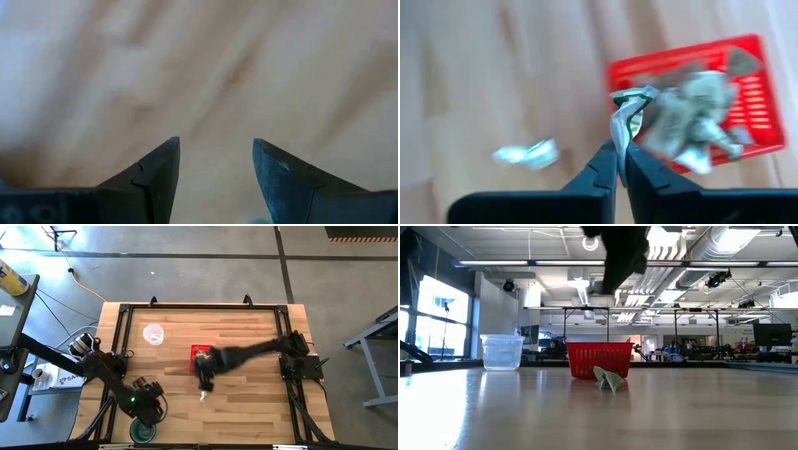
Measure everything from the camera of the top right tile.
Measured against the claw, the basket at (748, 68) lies right.
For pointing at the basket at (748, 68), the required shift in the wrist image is up.
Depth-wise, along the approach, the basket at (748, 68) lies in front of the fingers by 11 cm.
